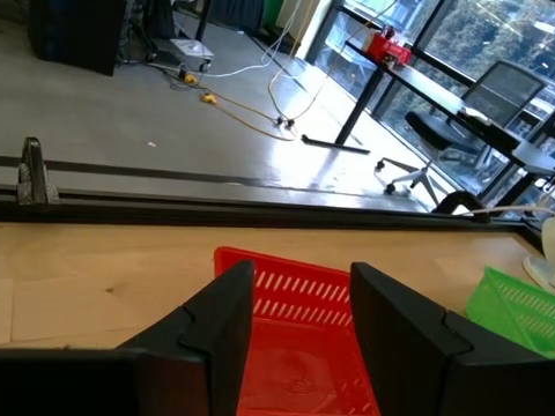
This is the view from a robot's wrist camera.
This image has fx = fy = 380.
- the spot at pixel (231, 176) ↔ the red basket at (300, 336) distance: 74.8 in
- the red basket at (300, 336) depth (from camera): 11.7 in
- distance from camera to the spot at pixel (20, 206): 10.5 in
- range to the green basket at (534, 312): 17.1 in
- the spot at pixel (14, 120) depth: 67.8 in
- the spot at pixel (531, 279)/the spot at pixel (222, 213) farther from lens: The spot at pixel (531, 279)
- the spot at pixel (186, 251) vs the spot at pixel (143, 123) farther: The spot at pixel (143, 123)
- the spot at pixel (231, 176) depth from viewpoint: 84.8 in
